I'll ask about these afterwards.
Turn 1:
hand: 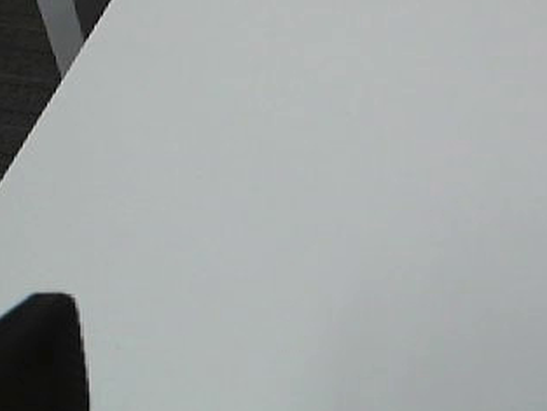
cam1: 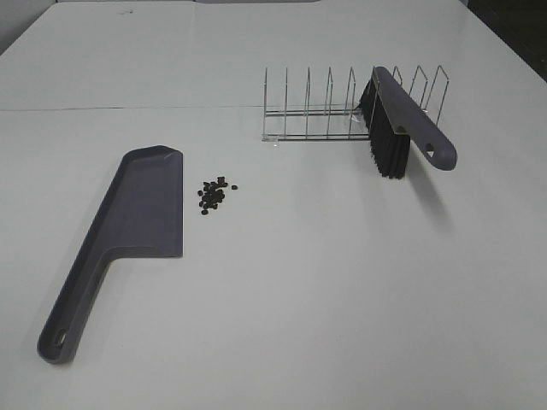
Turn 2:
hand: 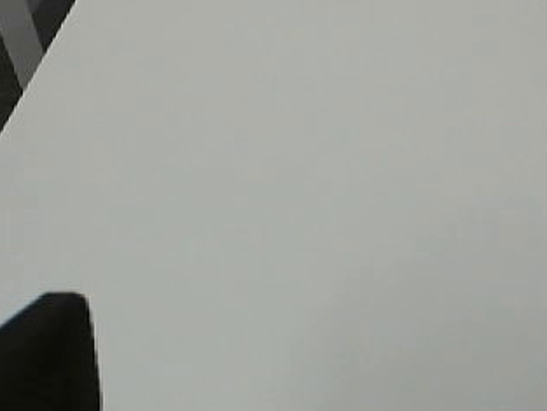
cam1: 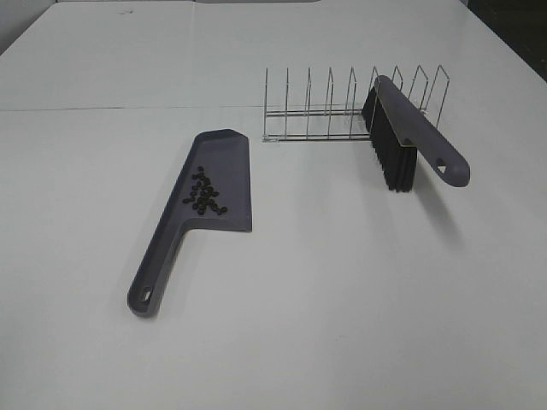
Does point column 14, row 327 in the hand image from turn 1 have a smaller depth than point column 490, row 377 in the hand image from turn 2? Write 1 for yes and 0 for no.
1
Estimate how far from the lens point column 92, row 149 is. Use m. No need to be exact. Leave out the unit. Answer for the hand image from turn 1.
0.48
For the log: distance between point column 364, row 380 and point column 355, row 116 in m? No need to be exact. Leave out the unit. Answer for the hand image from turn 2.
0.16
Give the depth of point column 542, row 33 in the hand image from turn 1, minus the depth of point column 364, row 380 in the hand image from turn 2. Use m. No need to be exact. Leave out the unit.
0.12
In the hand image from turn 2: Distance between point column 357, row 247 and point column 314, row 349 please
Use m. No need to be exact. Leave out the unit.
0.06
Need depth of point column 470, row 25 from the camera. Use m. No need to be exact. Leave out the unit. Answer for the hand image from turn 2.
0.52
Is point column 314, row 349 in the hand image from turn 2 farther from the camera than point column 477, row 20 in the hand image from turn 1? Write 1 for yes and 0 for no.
0
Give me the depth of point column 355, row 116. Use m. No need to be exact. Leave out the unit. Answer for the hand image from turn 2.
0.48
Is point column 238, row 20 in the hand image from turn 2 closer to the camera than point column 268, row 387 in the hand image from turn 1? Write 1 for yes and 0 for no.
0
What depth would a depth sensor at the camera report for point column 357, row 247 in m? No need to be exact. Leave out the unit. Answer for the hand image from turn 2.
0.43
